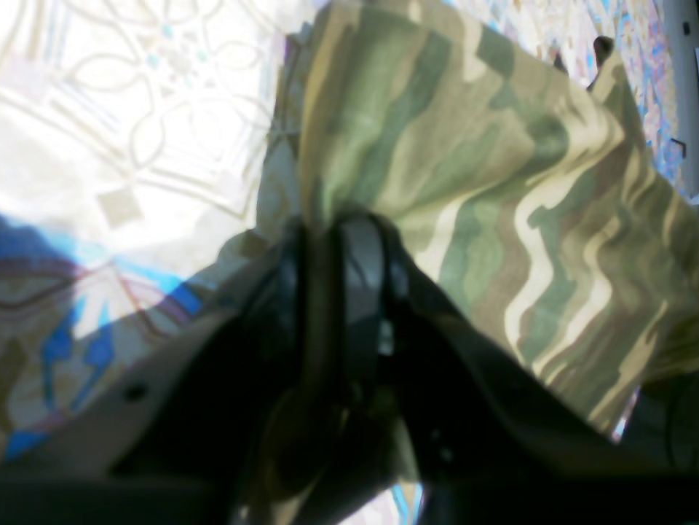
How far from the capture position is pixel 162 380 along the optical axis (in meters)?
0.062

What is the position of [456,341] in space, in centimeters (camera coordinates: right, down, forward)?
(2.0, 1.5, 7.4)

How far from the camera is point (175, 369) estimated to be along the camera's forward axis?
0.212 ft

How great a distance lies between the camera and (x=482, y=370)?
0.222ft

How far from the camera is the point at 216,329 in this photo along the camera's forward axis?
7.5 cm

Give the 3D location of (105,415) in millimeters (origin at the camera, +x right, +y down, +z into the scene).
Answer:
(-35, 22, 56)

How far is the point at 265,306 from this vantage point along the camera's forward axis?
0.278ft

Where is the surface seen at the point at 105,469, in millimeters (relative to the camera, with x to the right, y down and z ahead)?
(-30, 25, 47)

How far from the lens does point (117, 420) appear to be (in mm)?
55

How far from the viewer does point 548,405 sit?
0.203 ft

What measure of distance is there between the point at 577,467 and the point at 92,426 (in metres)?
0.065

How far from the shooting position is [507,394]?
63mm

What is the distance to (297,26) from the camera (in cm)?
11.9
